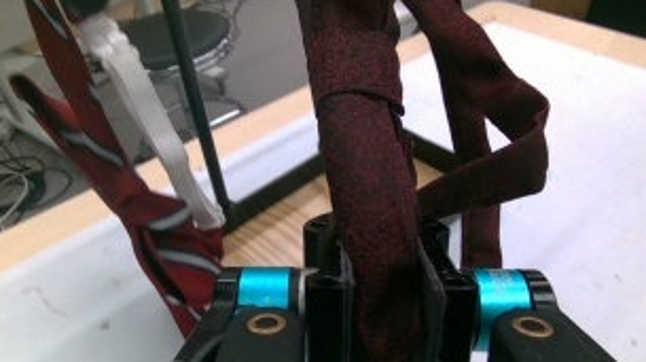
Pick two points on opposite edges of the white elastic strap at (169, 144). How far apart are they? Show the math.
Real size: about 11.3 cm
Edge pixels: (92, 18), (219, 226)
Apparent size = sqrt((219 - 92)^2 + (226 - 18)^2) = 244 px
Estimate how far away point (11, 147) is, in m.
1.545
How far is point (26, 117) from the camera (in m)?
1.538
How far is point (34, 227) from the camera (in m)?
0.362
